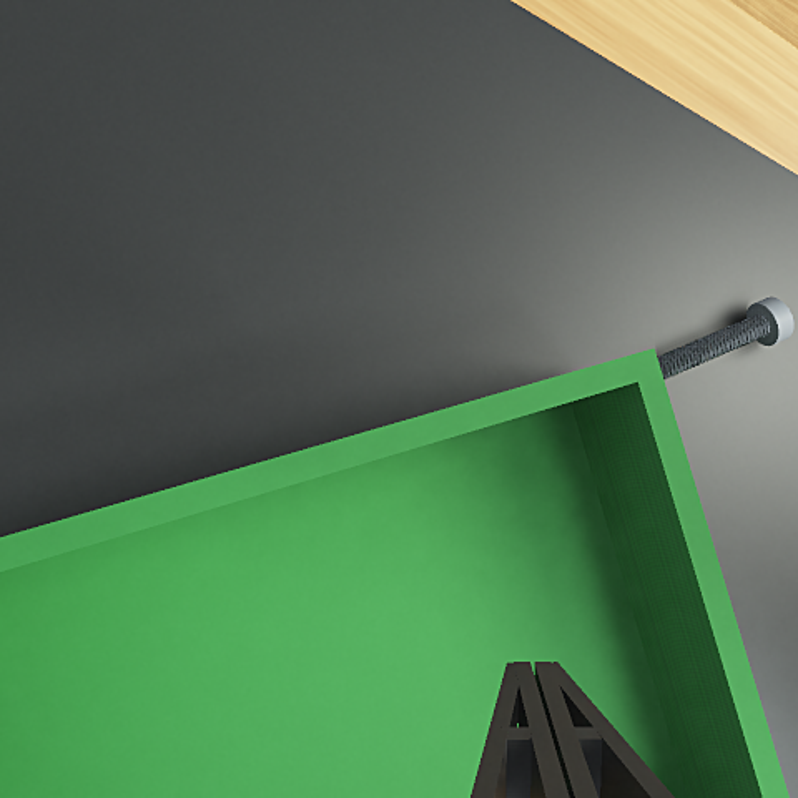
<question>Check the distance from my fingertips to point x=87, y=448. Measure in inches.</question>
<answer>Approximately 6.2 inches.</answer>
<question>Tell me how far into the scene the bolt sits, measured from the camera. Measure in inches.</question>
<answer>About 10.7 inches from the camera.</answer>
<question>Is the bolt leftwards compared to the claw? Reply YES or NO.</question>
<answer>NO.</answer>
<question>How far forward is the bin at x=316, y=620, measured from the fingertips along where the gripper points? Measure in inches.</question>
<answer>Around 4.1 inches forward.</answer>
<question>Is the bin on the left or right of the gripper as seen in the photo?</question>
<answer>It's left for the bin.</answer>
